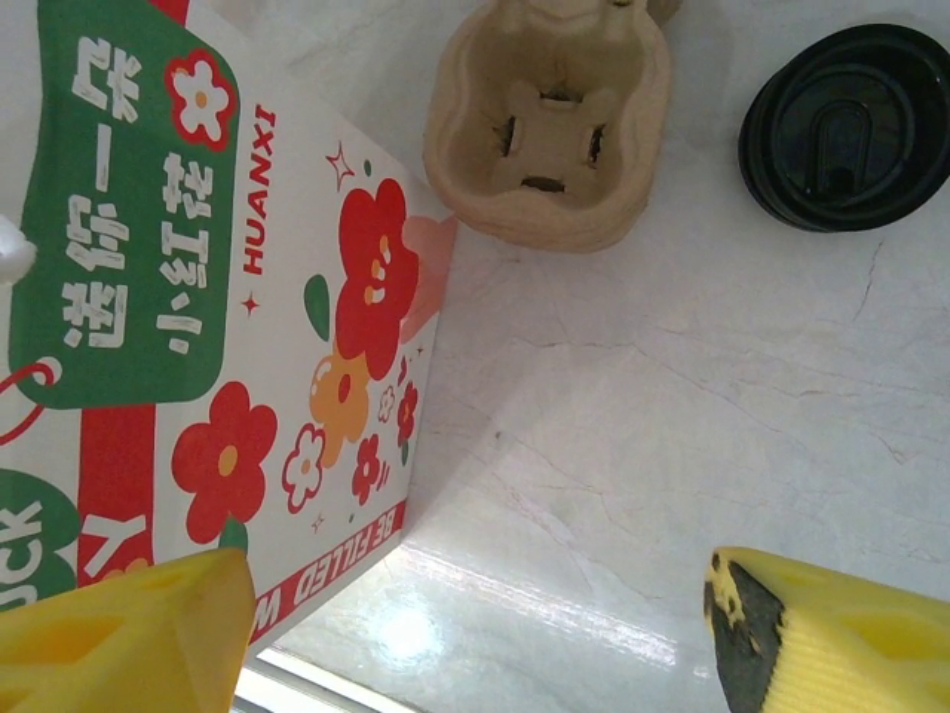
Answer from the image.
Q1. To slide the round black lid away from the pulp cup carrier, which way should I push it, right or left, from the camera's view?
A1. right

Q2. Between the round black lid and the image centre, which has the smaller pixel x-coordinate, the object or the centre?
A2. the centre

